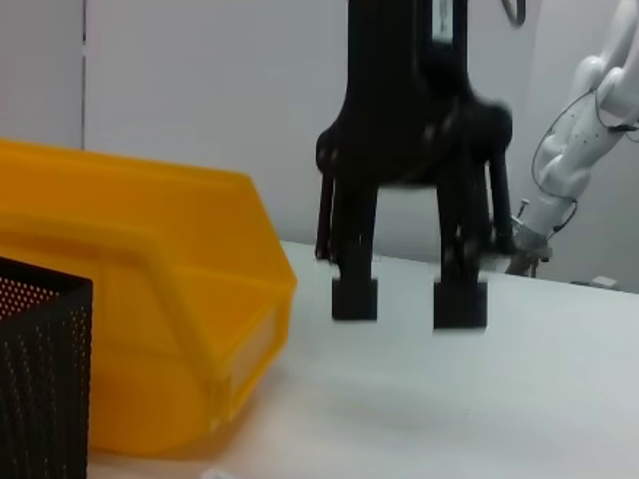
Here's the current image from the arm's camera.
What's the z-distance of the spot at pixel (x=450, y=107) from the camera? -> 0.370 metres
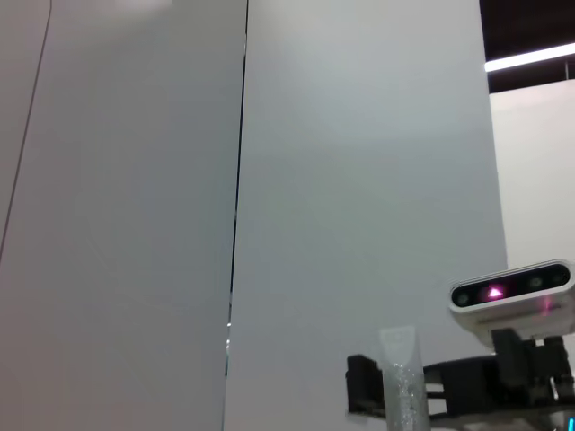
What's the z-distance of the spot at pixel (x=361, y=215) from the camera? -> 0.806 metres
